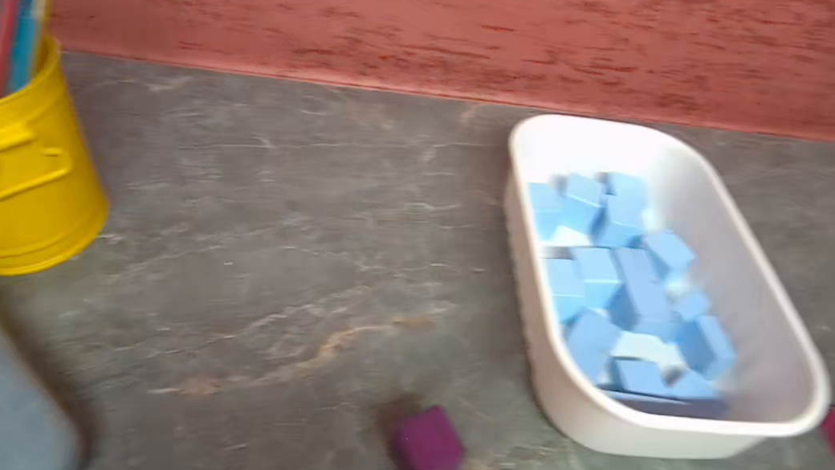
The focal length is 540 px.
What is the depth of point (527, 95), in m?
0.57
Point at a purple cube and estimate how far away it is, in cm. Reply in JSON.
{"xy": [426, 446], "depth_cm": 27.9}
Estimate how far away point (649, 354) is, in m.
0.38
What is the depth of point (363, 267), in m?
0.39
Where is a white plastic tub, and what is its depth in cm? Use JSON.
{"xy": [775, 390], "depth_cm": 32.9}
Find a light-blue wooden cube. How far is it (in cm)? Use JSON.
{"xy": [592, 259], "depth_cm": 38.3}
